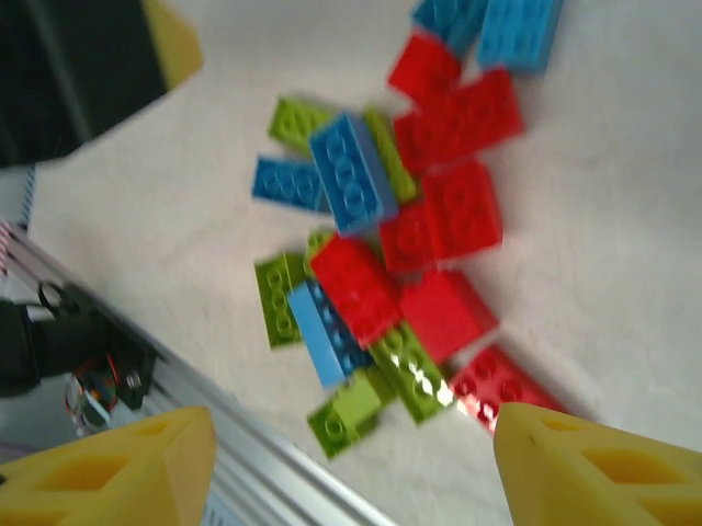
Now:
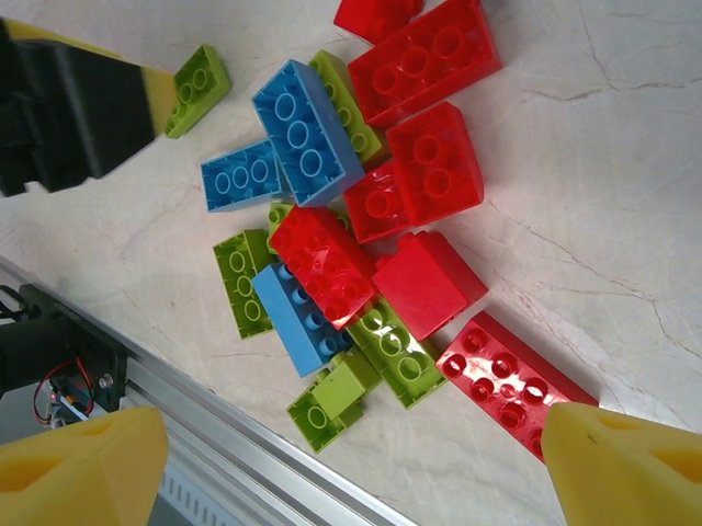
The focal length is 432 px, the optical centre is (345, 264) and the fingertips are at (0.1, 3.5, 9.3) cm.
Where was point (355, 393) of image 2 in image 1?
[372, 406]
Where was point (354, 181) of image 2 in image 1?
[389, 217]
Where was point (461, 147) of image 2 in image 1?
[485, 197]
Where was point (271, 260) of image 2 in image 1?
[306, 280]
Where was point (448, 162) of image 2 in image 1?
[472, 209]
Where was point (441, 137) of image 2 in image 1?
[468, 187]
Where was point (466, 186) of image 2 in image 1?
[487, 230]
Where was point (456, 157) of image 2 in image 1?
[480, 205]
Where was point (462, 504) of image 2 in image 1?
[459, 522]
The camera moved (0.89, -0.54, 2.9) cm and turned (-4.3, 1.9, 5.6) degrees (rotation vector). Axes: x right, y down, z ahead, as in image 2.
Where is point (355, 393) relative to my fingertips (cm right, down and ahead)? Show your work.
Same point in image 1: (372, 406)
Lens distortion: small
With the camera's turn undone = (372, 406) rotated by (4.3, -1.9, -5.6) degrees = (369, 368)
Shift in y = 368 - 393 = -25 px
Pixels from centre = 368 - 264 = 104 px
Depth = (focal length × move down - pixels from centre × move ahead) / shift = (432 × (-0.54) - 104 × 2.9) / (-25) = (-233.28 - 301.6) / (-25) = -534.88 / (-25) = 21.4 cm
Right of the camera = (x - centre x) × depth / focal length = (355 - 345) × 21.4 / 432 = 0.5 cm
Down from the camera = (y - centre y) × depth / focal length = (393 - 264) × 21.4 / 432 = 6.4 cm
From the fingertips = (right, down, depth) - fingertips = (0.5, 6.4, 21.4) - (0.1, 3.5, 9.3) = (0.4, 2.9, 12.1) cm
Would the fingertips close on that exact spot? no
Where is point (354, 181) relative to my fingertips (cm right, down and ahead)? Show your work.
Same point in image 1: (389, 217)
Lens distortion: small
With the camera's turn undone = (389, 217) rotated by (4.3, -1.9, -5.6) degrees = (369, 181)
Shift in x = 369 - 354 = 15 px
Pixels from centre = 369 - 345 = 24 px
Depth = (focal length × move right - pixels from centre × move ahead) / shift = (432 × 0.89 - 24 × 2.9) / 15 = (384.48 - 69.6) / 15 = 314.88 / 15 = 21.0 cm
Right of the camera = (x - centre x) × depth / focal length = (354 - 345) × 21.0 / 432 = 0.4 cm
Down from the camera = (y - centre y) × depth / focal length = (181 - 264) × 21.0 / 432 = -4.0 cm
From the fingertips = (right, down, depth) - fingertips = (0.4, -4.0, 21.0) - (0.1, 3.5, 9.3) = (0.3, -7.5, 11.7) cm
Would the fingertips close on that exact spot? no
